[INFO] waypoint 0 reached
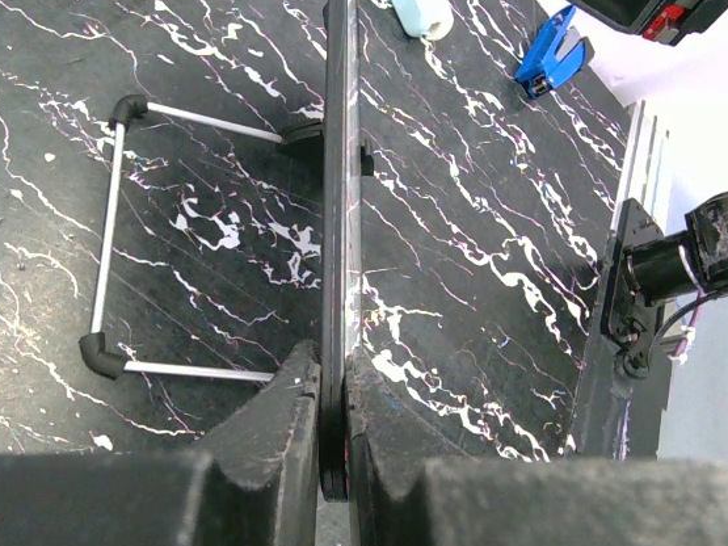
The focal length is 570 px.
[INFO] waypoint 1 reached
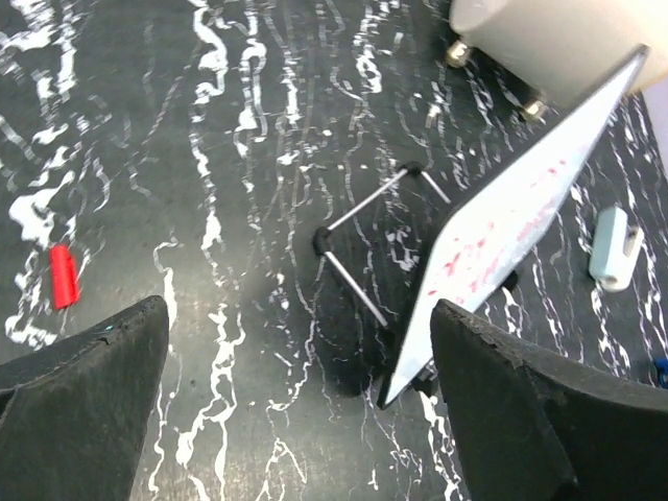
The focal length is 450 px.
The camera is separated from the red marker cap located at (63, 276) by 11 inches.
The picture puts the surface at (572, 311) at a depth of 21 inches.
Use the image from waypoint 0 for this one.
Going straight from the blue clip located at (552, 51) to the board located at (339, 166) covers 22 inches.
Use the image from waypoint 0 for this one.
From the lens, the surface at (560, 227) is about 22 inches away.
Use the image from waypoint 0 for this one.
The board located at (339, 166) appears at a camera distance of 6 inches.
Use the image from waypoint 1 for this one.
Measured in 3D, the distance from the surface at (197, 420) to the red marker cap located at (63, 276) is 5 inches.
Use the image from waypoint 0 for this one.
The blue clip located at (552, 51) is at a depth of 24 inches.
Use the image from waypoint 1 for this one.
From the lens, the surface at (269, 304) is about 14 inches away.
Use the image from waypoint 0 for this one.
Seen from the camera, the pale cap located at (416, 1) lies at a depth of 19 inches.
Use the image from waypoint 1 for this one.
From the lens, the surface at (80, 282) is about 12 inches away.
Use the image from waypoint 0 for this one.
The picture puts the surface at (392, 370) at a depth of 15 inches.
